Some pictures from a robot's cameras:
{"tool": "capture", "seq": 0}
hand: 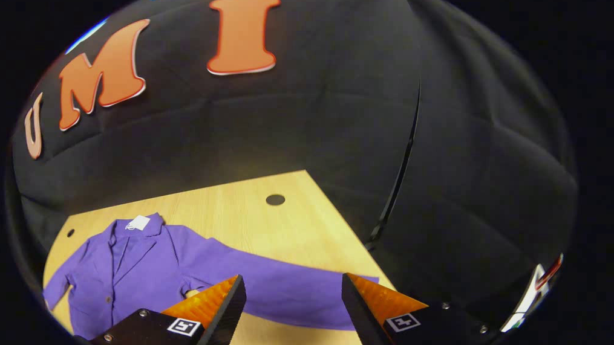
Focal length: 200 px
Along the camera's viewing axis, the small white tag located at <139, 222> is 36.7 centimetres out.
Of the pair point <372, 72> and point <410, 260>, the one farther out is point <410, 260>.
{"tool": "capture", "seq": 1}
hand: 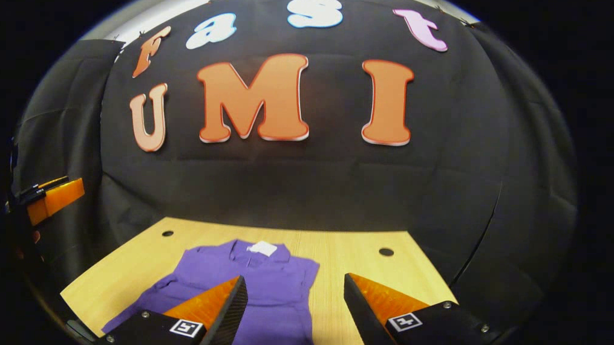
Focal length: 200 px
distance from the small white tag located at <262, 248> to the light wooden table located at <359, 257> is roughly 30.6 centimetres
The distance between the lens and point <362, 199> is 61.9 centimetres.
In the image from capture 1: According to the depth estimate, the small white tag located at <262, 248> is 54.9 centimetres from the camera.
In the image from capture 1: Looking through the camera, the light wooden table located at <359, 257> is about 51.9 centimetres away.
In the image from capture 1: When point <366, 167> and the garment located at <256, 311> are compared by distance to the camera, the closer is the garment located at <256, 311>.
